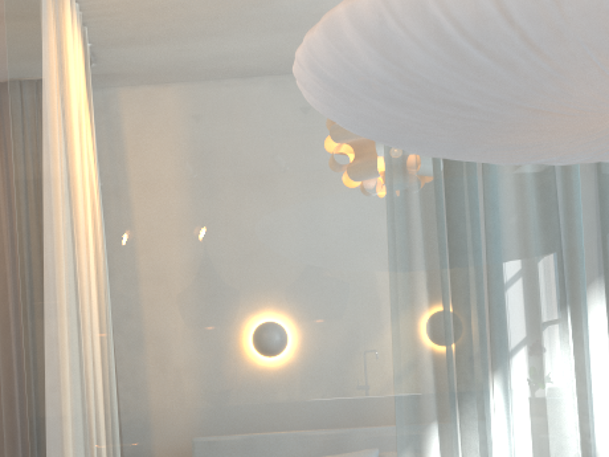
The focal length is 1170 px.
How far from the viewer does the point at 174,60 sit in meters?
3.50

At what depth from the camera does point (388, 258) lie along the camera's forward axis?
3.47m

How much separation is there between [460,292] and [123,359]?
39.1 inches

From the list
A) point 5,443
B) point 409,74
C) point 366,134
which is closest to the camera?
point 409,74

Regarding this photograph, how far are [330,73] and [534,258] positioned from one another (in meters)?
1.48

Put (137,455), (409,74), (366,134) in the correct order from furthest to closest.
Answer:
(137,455) → (366,134) → (409,74)

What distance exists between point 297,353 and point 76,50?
1.11m

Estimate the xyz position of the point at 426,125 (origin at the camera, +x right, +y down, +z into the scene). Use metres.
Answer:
(0.23, -0.19, 2.30)

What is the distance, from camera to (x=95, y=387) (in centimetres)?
335

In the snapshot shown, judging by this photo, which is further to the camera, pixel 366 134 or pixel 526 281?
pixel 526 281

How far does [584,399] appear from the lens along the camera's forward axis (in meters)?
3.45

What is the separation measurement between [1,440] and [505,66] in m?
4.84

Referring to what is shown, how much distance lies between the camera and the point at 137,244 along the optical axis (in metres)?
3.42

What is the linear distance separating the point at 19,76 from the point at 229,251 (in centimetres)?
81

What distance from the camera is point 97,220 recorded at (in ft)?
11.2

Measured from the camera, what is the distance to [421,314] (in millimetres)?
3450

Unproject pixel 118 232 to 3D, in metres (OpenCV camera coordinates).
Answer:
(-0.54, 0.01, 3.42)

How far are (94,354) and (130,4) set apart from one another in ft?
3.41

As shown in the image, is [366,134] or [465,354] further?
[465,354]

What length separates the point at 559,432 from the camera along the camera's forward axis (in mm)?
3432

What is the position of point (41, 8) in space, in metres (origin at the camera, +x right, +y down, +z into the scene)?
(-0.78, -0.65, 3.49)

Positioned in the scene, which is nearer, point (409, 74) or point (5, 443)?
point (409, 74)

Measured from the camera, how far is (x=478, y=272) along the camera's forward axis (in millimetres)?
3480
